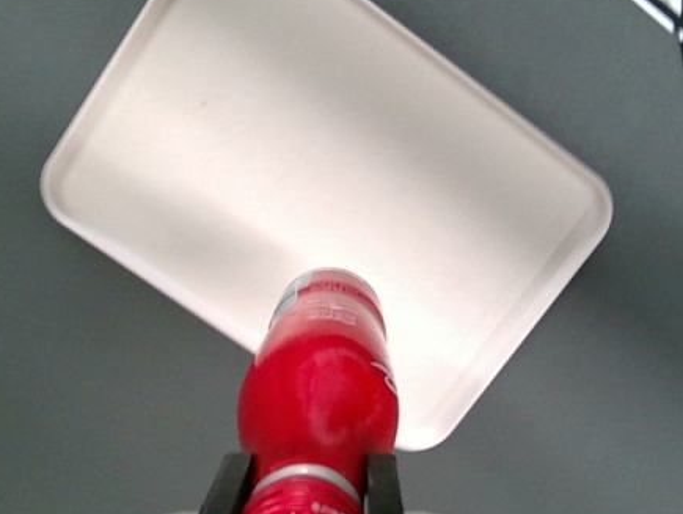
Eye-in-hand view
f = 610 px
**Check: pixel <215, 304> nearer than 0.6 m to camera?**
Yes

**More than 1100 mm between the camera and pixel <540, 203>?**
No

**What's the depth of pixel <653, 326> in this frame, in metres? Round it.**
Around 0.50 m

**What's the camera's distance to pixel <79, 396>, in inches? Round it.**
Around 19 in

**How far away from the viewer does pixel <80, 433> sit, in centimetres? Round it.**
Around 49 cm

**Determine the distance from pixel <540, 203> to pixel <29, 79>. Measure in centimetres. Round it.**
Around 40 cm

